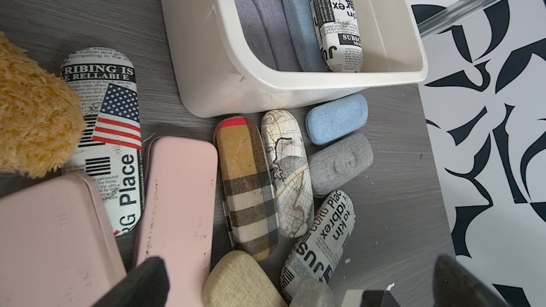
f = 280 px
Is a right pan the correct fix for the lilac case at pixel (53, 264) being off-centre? No.
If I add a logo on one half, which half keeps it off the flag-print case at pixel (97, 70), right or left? Right.
